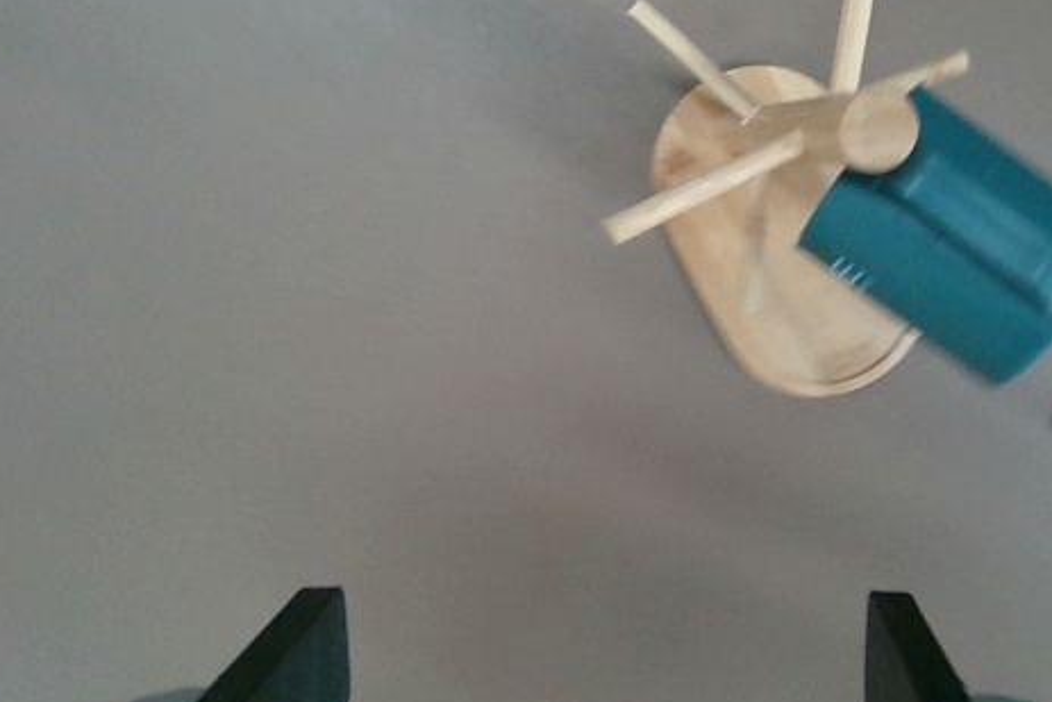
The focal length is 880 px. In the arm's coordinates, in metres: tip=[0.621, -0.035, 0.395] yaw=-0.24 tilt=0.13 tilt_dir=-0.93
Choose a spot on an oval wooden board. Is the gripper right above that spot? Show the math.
Oval wooden board: at (819, 339)
Where the gripper would land: (583, 302)
Gap right in the picture ≈ 0.150 m
Gap up in the picture ≈ -0.027 m
Picture right, in the arm's axes = (cos(yaw), sin(yaw)) = (cos(-0.24), sin(-0.24)) = (0.971, -0.238)
Picture up, in the arm's axes = (-sin(yaw), cos(yaw)) = (0.238, 0.971)
Move = gap right × picture right + gap up × picture up = 0.150 × (0.971, -0.238) + (-0.027) × (0.238, 0.971) = (0.139, -0.062) m
New position = tip + move = (0.621, -0.035) + (0.139, -0.062) = (0.760, -0.097) m
Distance to move = √(0.139² + (-0.062)²) = 0.152 m
Lined up (within 0.02 m)? 0.152 ≥ 0.02, so no
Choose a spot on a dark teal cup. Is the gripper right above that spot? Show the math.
Dark teal cup: at (959, 241)
Where the gripper would land: (583, 302)
Gap right in the picture ≈ 0.125 m
Gap up in the picture ≈ 0.060 m
Picture right, in the arm's axes = (cos(yaw), sin(yaw)) = (cos(-0.24), sin(-0.24)) = (0.971, -0.238)
Picture up, in the arm's axes = (-sin(yaw), cos(yaw)) = (0.238, 0.971)
Move = gap right × picture right + gap up × picture up = 0.125 × (0.971, -0.238) + 0.060 × (0.238, 0.971) = (0.136, 0.029) m
New position = tip + move = (0.621, -0.035) + (0.136, 0.029) = (0.757, -0.006) m
Distance to move = √(0.136² + 0.029²) = 0.139 m
Lined up (within 0.02 m)? 0.139 ≥ 0.02, so no
